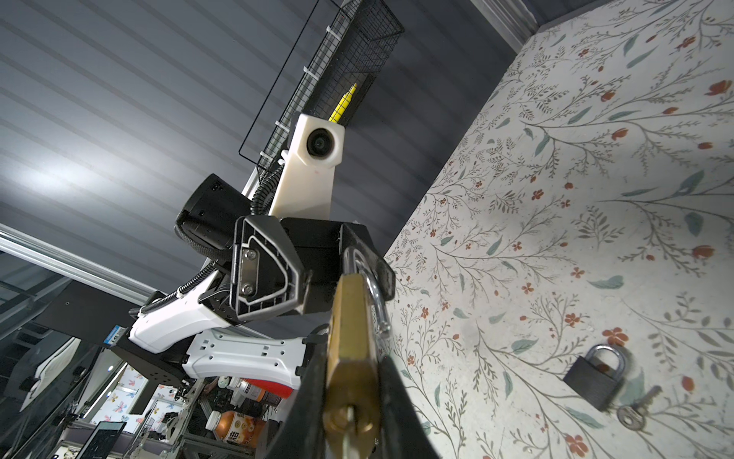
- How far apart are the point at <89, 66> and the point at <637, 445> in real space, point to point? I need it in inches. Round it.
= 37
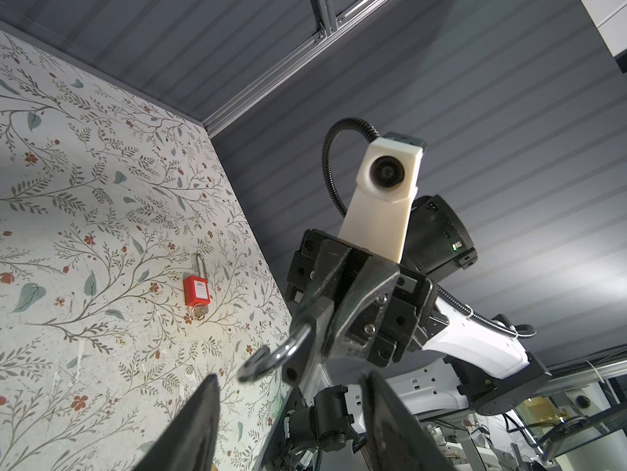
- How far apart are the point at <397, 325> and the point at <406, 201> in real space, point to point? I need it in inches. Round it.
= 3
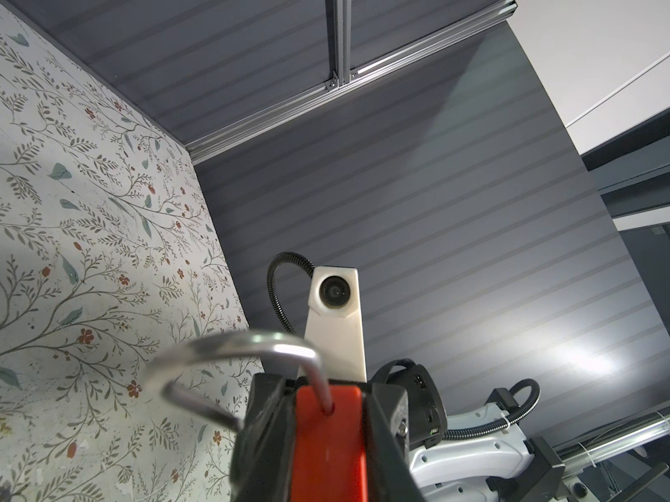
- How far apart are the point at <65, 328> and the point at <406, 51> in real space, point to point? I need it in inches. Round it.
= 34
